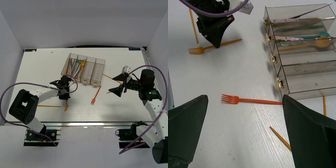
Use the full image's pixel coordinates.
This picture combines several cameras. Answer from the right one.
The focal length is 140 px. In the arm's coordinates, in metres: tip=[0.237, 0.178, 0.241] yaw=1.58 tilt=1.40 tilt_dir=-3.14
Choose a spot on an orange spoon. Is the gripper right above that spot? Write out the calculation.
Orange spoon: at (316, 42)
Spot straight below the gripper: (244, 134)
Error right in the picture ≈ 0.218 m
Error up in the picture ≈ 0.273 m
Picture right, in the arm's axes = (cos(yaw), sin(yaw)) = (cos(1.58), sin(1.58)) = (-0.009, 1.000)
Picture up, in the arm's axes = (-sin(yaw), cos(yaw)) = (-1.000, -0.009)
Move = error right * picture right + error up * picture up = 0.218 * (-0.009, 1.000) + 0.273 * (-1.000, -0.009) = (-0.275, 0.216) m
Target = tip + move = (0.237, 0.178) + (-0.275, 0.216) = (-0.038, 0.394) m
Distance to move = sqrt((-0.275)^2 + 0.216^2) = 0.350 m
Lined up (within 0.02 m)? 0.350 >= 0.02, so no
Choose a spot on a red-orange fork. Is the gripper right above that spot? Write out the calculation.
Red-orange fork: at (250, 100)
Spot straight below the gripper: (244, 134)
Error right in the picture ≈ 0.014 m
Error up in the picture ≈ 0.087 m
Picture right, in the arm's axes = (cos(yaw), sin(yaw)) = (cos(1.58), sin(1.58)) = (-0.009, 1.000)
Picture up, in the arm's axes = (-sin(yaw), cos(yaw)) = (-1.000, -0.009)
Move = error right * picture right + error up * picture up = 0.014 * (-0.009, 1.000) + 0.087 * (-1.000, -0.009) = (-0.087, 0.013) m
Target = tip + move = (0.237, 0.178) + (-0.087, 0.013) = (0.150, 0.191) m
Distance to move = sqrt((-0.087)^2 + 0.013^2) = 0.088 m
Lined up (within 0.02 m)? 0.088 >= 0.02, so no
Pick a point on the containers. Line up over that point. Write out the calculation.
Containers: at (316, 75)
Spot straight below the gripper: (244, 134)
Error right in the picture ≈ 0.211 m
Error up in the picture ≈ 0.172 m
Picture right, in the arm's axes = (cos(yaw), sin(yaw)) = (cos(1.58), sin(1.58)) = (-0.009, 1.000)
Picture up, in the arm's axes = (-sin(yaw), cos(yaw)) = (-1.000, -0.009)
Move = error right * picture right + error up * picture up = 0.211 * (-0.009, 1.000) + 0.172 * (-1.000, -0.009) = (-0.174, 0.209) m
Target = tip + move = (0.237, 0.178) + (-0.174, 0.209) = (0.063, 0.387) m
Distance to move = sqrt((-0.174)^2 + 0.209^2) = 0.272 m
Lined up before the move (within 0.02 m)? 0.272 >= 0.02, so no
